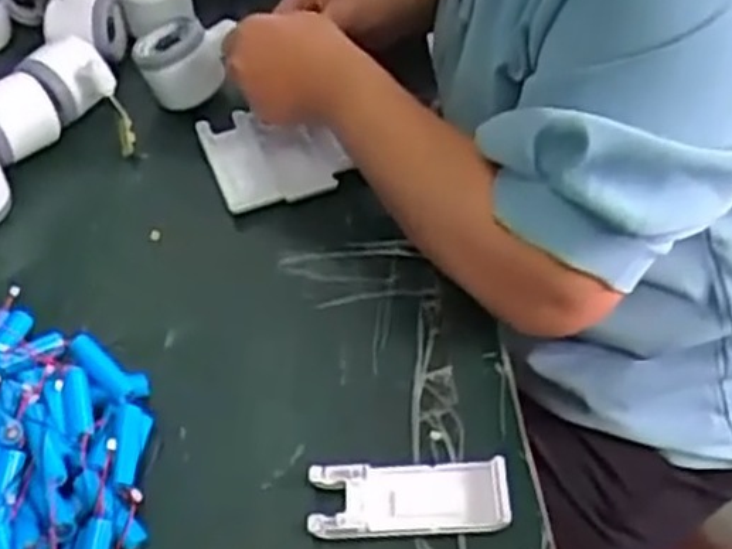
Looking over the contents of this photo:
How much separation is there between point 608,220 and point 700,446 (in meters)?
0.302

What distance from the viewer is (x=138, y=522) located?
53.5 centimetres

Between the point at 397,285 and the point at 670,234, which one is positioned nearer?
the point at 670,234

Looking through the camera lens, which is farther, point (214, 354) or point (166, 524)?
point (214, 354)

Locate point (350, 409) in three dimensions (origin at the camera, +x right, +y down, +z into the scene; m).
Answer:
(-0.009, 0.079, 0.587)

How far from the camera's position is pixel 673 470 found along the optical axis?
2.489ft

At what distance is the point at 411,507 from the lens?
1.775ft

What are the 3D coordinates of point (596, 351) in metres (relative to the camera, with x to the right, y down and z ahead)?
(0.167, 0.056, 0.729)

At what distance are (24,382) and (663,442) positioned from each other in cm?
45.8

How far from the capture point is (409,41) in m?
0.826

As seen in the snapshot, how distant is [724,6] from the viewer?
1.588 feet

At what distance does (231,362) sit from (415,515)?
0.526 ft

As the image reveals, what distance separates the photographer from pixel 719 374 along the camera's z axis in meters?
0.718

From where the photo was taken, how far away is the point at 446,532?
530mm

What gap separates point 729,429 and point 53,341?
488mm

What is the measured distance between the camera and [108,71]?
757 mm

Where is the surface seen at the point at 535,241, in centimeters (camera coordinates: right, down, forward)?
(9.3, -1.8, 54.8)

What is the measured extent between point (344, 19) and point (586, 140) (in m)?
0.316

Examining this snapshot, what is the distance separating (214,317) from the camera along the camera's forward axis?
0.654m

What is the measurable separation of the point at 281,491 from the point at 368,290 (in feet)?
0.515

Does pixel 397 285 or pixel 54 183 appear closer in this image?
pixel 397 285

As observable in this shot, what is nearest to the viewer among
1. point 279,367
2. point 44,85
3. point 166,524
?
point 166,524

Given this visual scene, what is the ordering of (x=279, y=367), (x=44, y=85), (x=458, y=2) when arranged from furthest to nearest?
(x=44, y=85) → (x=458, y=2) → (x=279, y=367)
